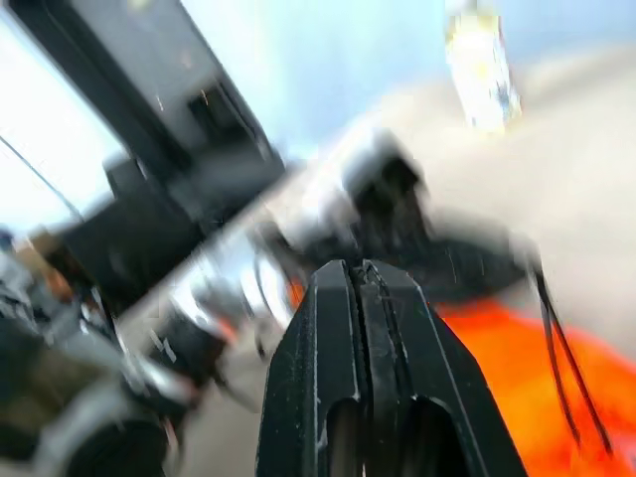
Q1. Ranking the spot at pixel (524, 115) and the spot at pixel (204, 282) by distance from the camera, which comes out farther? Format: JSON
A1. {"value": "spot at pixel (524, 115)"}

Q2. Ranking the spot at pixel (356, 193) and the spot at pixel (144, 404) by distance from the camera, which comes out farther? Format: JSON
A2. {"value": "spot at pixel (144, 404)"}

Q3. Ranking the spot at pixel (499, 103) and the spot at pixel (310, 307) by distance from the camera, which comes out farther? Format: JSON
A3. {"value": "spot at pixel (499, 103)"}

